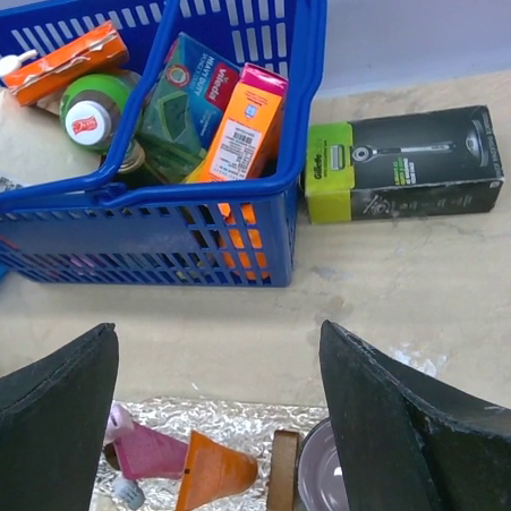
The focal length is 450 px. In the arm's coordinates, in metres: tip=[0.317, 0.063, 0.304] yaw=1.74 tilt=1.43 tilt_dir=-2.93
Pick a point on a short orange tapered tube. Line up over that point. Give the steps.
Short orange tapered tube: pixel (214, 483)
Going straight down, the gripper lands at: (299, 447)
Offset right in the image ≈ -0.050 m
Offset up in the image ≈ -0.027 m
Image right, in the arm's axes = (cos(yaw), sin(yaw)) = (cos(1.74), sin(1.74)) = (-0.168, 0.986)
Image up, in the arm's axes = (-sin(yaw), cos(yaw)) = (-0.986, -0.168)
Move = offset right · image right + offset up · image up = -0.050 · (-0.168, 0.986) + (-0.027) · (-0.986, -0.168) = (0.035, -0.045) m
Target = tip + move = (0.317, 0.063) + (0.035, -0.045) = (0.352, 0.018) m
Length of the move = √(0.035² + (-0.045)²) = 0.057 m
Lined up to begin with (within 0.02 m)? 0.057 ≥ 0.02, so no
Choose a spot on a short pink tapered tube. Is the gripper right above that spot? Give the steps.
Short pink tapered tube: pixel (151, 452)
Going straight down, the gripper lands at: (299, 447)
Offset right in the image ≈ -0.093 m
Offset up in the image ≈ -0.008 m
Image right, in the arm's axes = (cos(yaw), sin(yaw)) = (cos(1.74), sin(1.74)) = (-0.168, 0.986)
Image up, in the arm's axes = (-sin(yaw), cos(yaw)) = (-0.986, -0.168)
Move = offset right · image right + offset up · image up = -0.093 · (-0.168, 0.986) + (-0.008) · (-0.986, -0.168) = (0.024, -0.090) m
Target = tip + move = (0.317, 0.063) + (0.024, -0.090) = (0.341, -0.027) m
Length of the move = √(0.024² + (-0.090)²) = 0.093 m
Lined up (within 0.02 m)? 0.093 ≥ 0.02, so no
